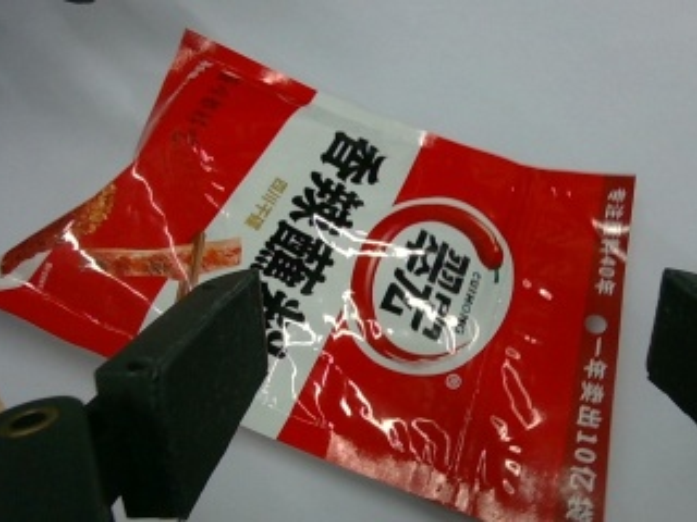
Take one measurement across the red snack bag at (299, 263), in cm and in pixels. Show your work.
True span ≈ 19.1 cm
Endpoints: (95, 196), (612, 366)
Span in pixels = √((612 - 95)² + (366 - 196)²) = 544 px
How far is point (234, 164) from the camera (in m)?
0.19
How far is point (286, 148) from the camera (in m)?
0.20
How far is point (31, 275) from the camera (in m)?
0.15
